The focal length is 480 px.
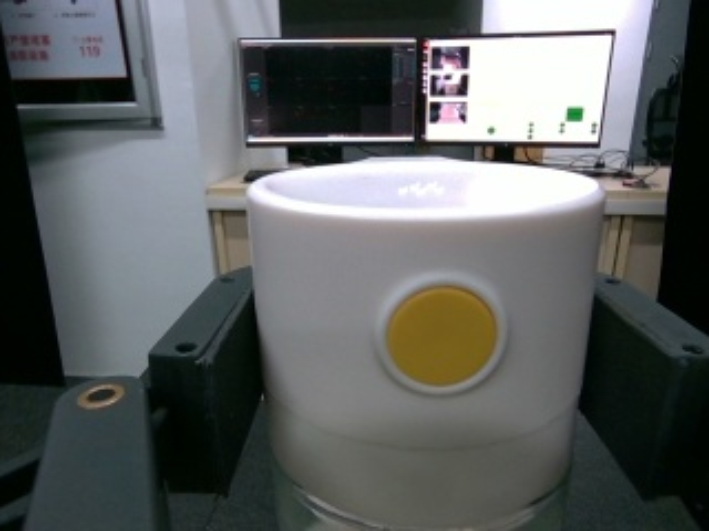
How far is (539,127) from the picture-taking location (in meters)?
1.45

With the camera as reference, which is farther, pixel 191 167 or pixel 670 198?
pixel 191 167

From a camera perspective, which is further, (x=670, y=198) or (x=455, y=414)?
(x=670, y=198)

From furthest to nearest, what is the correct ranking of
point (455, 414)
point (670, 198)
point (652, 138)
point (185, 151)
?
point (652, 138)
point (185, 151)
point (670, 198)
point (455, 414)

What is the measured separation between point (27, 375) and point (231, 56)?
3.588 ft

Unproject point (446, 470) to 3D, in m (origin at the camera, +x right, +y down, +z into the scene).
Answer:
(0.014, 0.030, 0.071)

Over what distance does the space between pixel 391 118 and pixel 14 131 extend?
100.6 cm

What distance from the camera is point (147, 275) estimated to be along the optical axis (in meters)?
1.41

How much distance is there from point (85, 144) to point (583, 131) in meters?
1.44

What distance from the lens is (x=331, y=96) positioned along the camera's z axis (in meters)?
1.52

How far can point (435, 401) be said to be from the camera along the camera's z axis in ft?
0.22

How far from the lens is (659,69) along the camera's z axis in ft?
5.84

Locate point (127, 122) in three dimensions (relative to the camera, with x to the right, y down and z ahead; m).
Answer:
(-0.607, -0.383, 1.303)

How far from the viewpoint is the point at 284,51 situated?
1499 mm

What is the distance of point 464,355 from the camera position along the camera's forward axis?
65 mm

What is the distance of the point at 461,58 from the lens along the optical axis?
4.693 feet

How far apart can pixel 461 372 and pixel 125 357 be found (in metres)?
1.60

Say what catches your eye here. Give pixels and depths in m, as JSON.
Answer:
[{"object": "cup", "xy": [424, 332], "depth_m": 0.064}]
